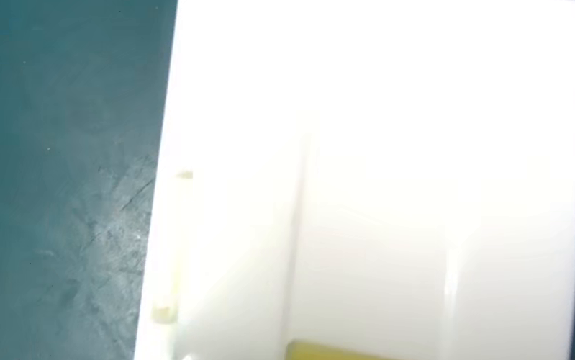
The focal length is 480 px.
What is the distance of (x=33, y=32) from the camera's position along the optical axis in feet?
0.66

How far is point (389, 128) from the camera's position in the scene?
0.09 metres

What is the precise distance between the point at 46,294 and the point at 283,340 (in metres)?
0.15

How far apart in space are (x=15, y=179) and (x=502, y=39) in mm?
196

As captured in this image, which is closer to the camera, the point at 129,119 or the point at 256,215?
the point at 256,215

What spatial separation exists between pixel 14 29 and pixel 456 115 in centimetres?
19.2

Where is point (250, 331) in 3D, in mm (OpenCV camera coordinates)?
(-6, 26, 93)

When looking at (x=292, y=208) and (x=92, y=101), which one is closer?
(x=292, y=208)

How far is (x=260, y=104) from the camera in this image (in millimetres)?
91

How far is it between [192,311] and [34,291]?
14.3 cm

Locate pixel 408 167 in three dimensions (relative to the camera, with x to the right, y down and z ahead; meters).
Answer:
(0.022, -0.003, 0.088)

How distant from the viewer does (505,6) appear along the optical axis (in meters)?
0.08

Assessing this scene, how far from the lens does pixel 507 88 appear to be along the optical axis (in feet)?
0.28

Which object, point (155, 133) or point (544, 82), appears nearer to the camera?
point (544, 82)

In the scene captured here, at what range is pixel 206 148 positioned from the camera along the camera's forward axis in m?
0.09

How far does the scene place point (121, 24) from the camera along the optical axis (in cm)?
19.4

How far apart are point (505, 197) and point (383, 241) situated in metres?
0.02

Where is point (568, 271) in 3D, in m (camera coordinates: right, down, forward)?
(0.050, 0.015, 0.084)

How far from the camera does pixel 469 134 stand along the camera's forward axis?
0.281 ft

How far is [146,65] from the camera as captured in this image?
7.61 inches

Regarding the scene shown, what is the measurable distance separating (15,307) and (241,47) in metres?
0.17
